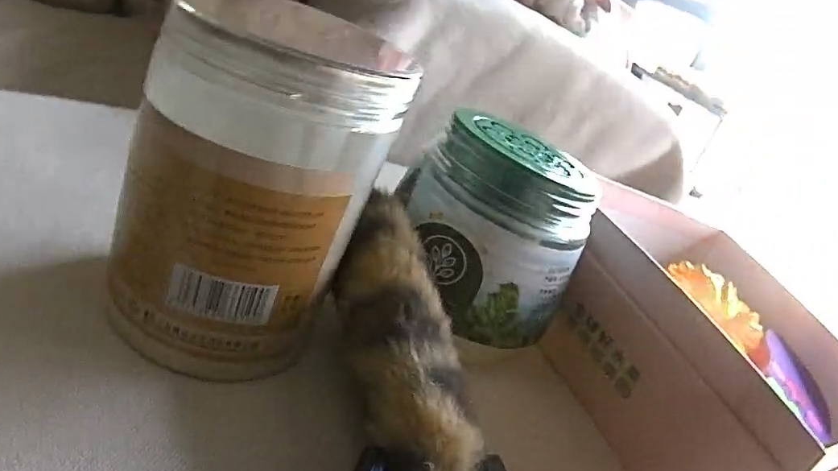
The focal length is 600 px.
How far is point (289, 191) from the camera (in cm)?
14.0
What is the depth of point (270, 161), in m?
0.13
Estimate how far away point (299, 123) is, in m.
0.13
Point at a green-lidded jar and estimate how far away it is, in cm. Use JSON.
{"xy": [501, 208], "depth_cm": 20.3}
